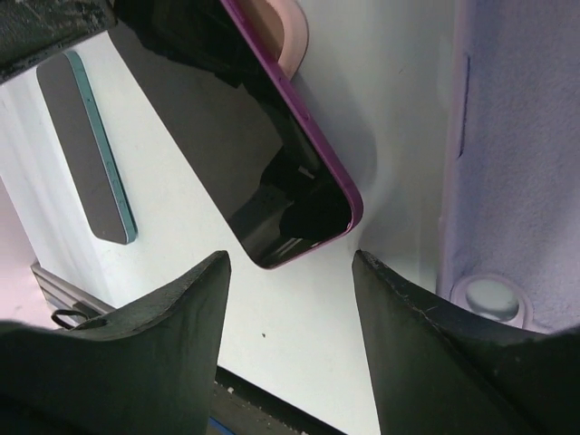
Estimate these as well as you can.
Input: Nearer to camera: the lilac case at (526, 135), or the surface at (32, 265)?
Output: The lilac case at (526, 135)
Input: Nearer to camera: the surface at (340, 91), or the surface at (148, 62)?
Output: The surface at (340, 91)
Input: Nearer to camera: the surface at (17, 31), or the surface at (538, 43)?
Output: The surface at (538, 43)
